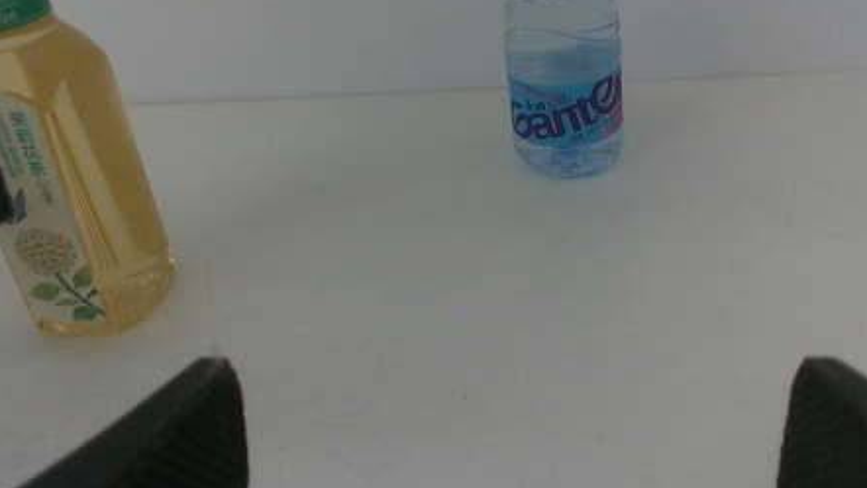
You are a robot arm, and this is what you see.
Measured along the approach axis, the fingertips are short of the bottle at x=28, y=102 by 24.8cm.
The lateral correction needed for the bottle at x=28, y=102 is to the left.
